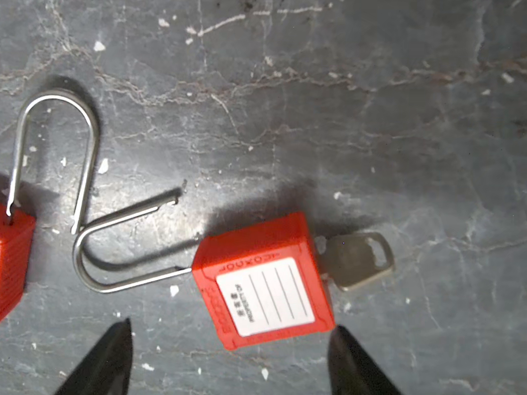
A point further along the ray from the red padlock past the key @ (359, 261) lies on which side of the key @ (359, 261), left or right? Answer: right
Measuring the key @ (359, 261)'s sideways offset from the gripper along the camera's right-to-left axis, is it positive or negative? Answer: negative
